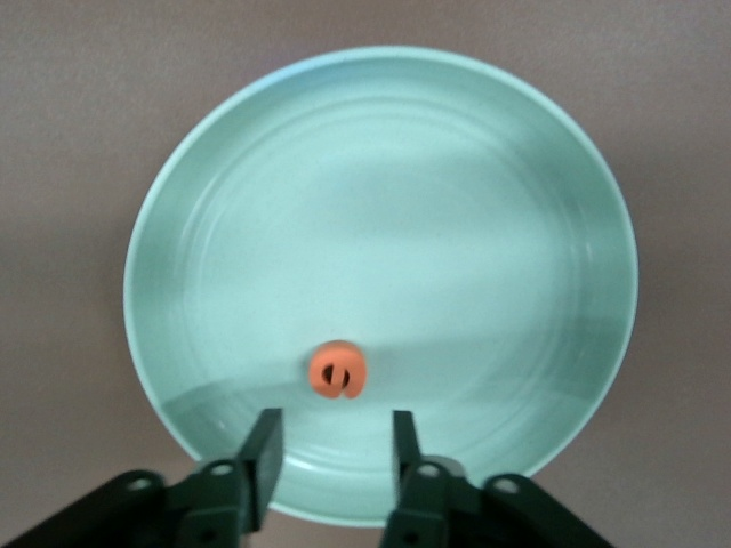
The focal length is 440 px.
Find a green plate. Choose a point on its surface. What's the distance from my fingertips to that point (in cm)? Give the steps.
Where the fingertips would meet: pixel (339, 436), depth ≈ 16.4 cm
Green plate: pixel (400, 202), depth ≈ 17.8 cm
Ahead = object depth - fingertip depth = 17.8 - 16.4 = 1.4 cm
Right of the fingertips ≈ 2.4 cm
Down from the fingertips ≈ -8.9 cm
Distance = √(ahead² + right² + down²) = √(1.4² + 2.4² + (-8.9)²) = 9.3 cm
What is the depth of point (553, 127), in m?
0.153
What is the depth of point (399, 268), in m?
0.187
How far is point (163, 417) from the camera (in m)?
0.176
